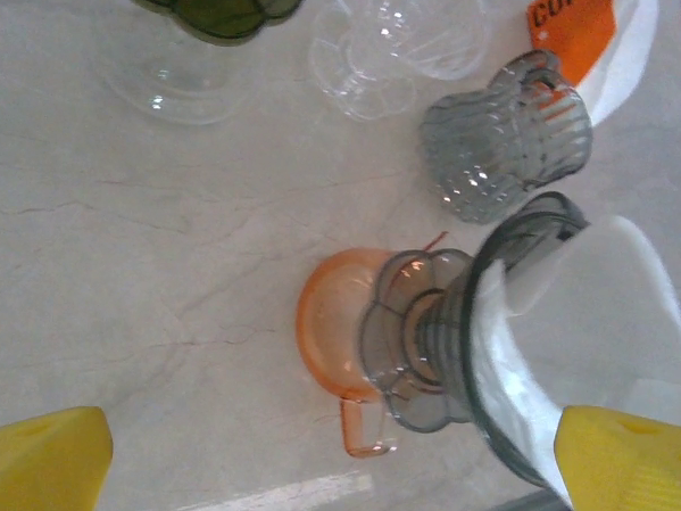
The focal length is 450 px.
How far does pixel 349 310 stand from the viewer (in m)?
0.31

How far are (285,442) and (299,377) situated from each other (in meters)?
0.04

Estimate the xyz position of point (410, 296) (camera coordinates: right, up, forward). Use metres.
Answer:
(0.036, -0.021, 0.229)

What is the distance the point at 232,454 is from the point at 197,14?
9.22 inches

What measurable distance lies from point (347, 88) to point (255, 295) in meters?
0.17

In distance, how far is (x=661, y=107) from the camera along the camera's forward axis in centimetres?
56.7

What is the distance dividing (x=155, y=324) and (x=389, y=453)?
0.599 feet

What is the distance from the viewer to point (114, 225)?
0.25m

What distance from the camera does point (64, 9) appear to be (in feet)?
0.84

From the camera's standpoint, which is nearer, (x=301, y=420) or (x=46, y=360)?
(x=46, y=360)

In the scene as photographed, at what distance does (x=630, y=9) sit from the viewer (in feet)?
1.26

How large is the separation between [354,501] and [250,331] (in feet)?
0.44

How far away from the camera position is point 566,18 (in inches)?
16.66

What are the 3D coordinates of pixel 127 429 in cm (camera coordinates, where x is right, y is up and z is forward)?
(-11.7, -9.6, 23.9)

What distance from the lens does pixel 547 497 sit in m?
0.38

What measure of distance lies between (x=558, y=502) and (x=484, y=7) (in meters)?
0.46

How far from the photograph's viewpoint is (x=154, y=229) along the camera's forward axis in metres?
0.26

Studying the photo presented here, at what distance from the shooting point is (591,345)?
0.19 metres

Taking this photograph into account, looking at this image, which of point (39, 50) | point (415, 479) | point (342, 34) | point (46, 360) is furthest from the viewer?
point (342, 34)

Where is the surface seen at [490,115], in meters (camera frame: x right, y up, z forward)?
(0.102, 0.095, 0.305)

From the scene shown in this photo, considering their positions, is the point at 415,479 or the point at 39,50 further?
the point at 415,479

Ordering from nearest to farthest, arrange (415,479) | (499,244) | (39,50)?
(499,244), (39,50), (415,479)

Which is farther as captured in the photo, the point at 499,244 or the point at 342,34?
the point at 342,34
